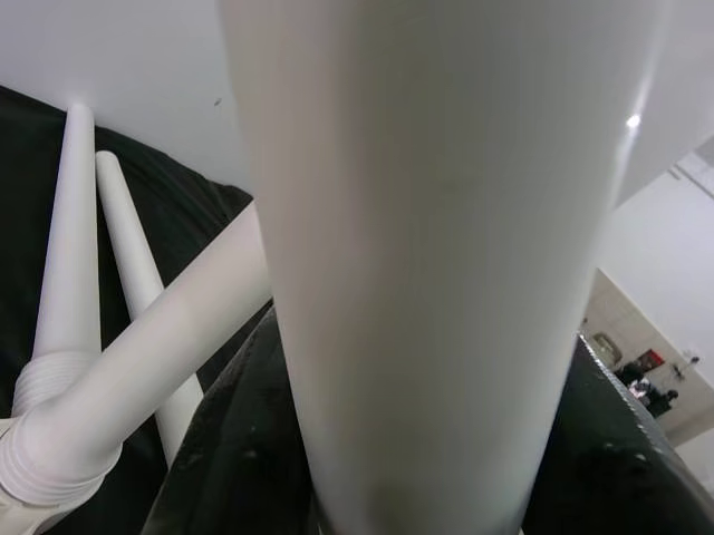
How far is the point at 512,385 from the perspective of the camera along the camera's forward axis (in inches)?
2.37

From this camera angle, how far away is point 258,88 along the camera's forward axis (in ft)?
0.164

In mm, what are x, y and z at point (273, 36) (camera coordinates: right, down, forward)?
(-9, -23, 46)

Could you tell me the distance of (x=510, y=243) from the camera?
0.164ft

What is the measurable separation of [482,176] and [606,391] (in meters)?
0.040

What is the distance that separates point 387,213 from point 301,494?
0.041 m

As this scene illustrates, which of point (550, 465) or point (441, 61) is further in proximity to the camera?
point (550, 465)

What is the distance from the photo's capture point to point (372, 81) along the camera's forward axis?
43 mm

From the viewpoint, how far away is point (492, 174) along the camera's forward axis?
46 mm

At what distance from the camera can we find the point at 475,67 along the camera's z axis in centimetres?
4.1

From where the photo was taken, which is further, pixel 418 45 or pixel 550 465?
pixel 550 465

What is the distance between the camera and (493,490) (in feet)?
0.198

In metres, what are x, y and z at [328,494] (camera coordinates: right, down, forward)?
(-0.004, 0.031, 0.062)

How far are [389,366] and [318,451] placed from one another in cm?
1.6

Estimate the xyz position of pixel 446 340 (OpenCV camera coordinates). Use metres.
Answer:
(0.011, 0.009, 0.055)

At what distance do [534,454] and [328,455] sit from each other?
28mm

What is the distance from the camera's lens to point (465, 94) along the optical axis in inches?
1.67

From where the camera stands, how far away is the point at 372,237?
0.166ft

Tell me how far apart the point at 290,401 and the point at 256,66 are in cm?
4.3
